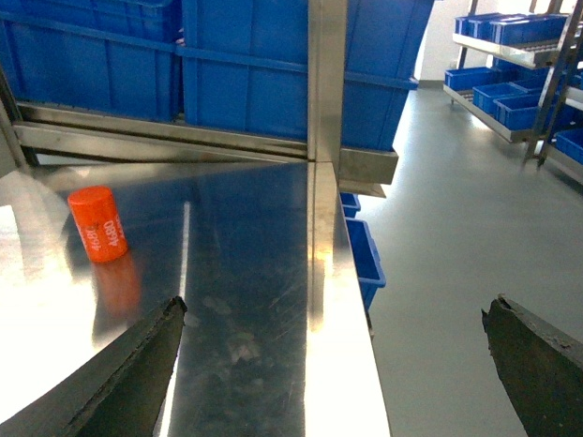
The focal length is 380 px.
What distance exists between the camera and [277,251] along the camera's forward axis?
48.9cm

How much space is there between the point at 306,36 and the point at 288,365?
2.005 feet

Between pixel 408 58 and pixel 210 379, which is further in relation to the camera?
pixel 408 58

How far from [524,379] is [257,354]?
0.28 meters

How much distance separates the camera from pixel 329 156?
74.5 centimetres

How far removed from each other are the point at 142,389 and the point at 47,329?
0.36m

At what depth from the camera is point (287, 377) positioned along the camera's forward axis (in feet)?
1.05

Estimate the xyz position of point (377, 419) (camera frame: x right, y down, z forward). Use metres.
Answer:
(0.066, 0.155, 0.285)

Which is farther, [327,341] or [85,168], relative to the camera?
[85,168]

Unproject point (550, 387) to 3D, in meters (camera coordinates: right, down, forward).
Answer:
(0.054, 0.035, 0.076)

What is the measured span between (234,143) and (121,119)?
23.3 cm

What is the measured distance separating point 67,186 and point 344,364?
591 millimetres

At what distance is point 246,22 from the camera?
2.321 ft

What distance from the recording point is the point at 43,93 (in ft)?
2.75

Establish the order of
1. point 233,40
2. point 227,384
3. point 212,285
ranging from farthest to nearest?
1. point 233,40
2. point 212,285
3. point 227,384

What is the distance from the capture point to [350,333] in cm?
36.2

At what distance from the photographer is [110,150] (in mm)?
765

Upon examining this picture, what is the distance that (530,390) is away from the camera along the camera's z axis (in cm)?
8.4

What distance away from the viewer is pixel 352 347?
0.35m

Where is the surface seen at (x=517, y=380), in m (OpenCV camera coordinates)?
(0.054, 0.039, 0.089)

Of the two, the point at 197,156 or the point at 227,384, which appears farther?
the point at 197,156

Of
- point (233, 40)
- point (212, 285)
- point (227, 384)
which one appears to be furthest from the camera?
point (233, 40)

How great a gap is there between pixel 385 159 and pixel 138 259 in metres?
0.55
